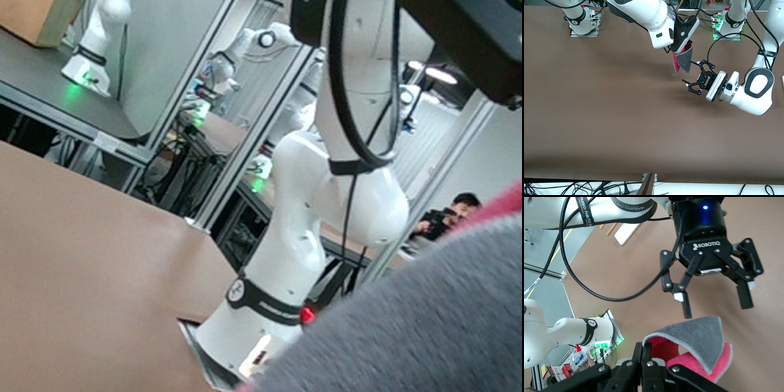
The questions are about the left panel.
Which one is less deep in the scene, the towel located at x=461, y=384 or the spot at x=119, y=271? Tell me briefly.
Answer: Looks like the towel located at x=461, y=384.
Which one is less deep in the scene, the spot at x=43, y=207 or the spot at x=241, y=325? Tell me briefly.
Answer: Looks like the spot at x=241, y=325.
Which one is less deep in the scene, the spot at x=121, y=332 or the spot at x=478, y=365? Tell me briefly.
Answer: Looks like the spot at x=478, y=365.
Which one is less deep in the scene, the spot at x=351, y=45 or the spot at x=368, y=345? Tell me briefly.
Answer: Looks like the spot at x=368, y=345.
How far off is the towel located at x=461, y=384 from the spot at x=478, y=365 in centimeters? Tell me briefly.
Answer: Estimated: 0.6 cm.
